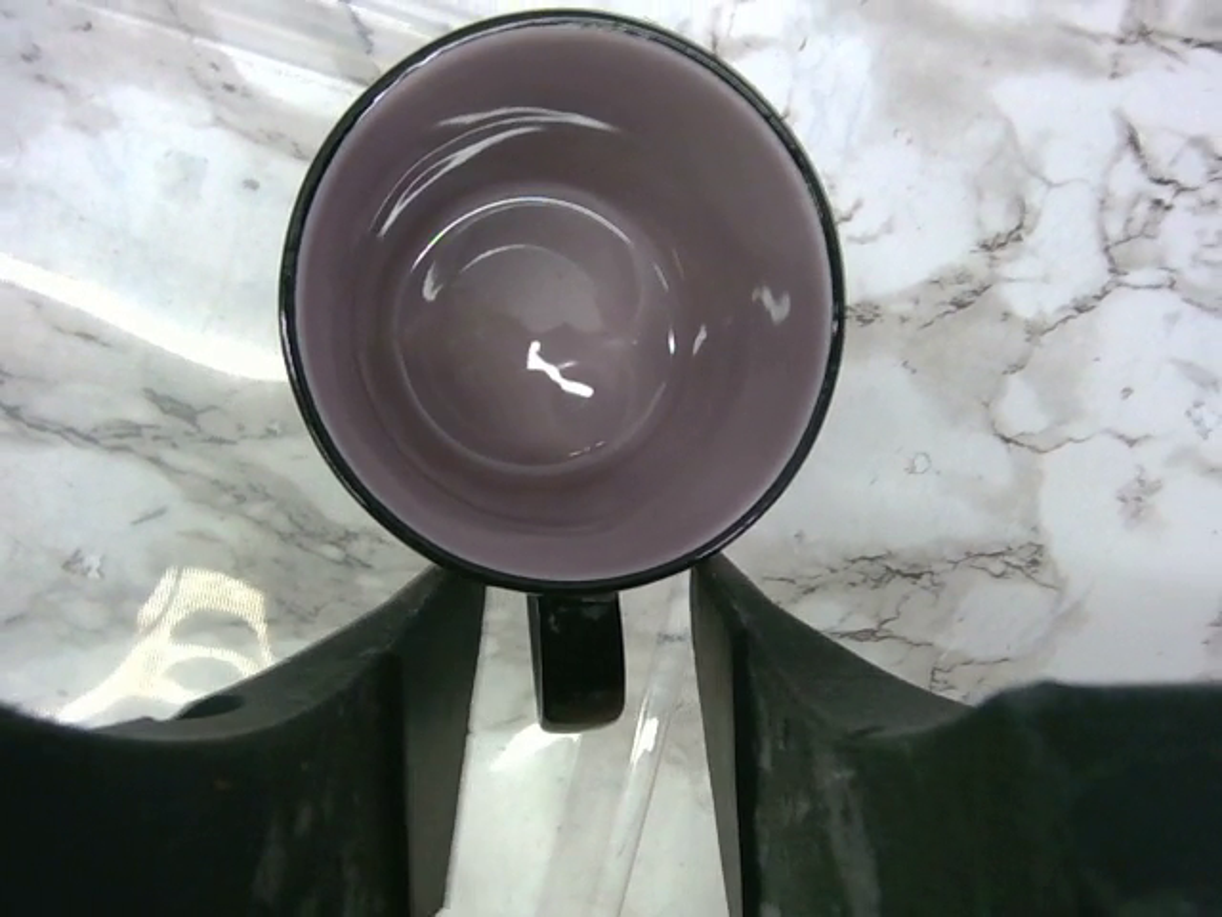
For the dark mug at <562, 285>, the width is 8.8 centimetres.
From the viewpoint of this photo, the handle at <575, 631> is 14.3 centimetres away.
